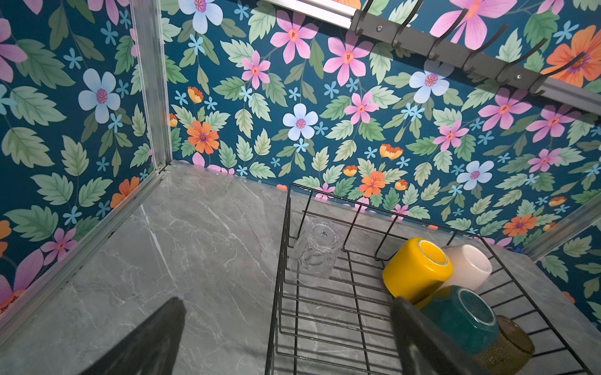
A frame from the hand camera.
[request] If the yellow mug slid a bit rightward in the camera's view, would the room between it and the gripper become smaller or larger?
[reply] Larger.
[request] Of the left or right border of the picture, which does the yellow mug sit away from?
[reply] Left.
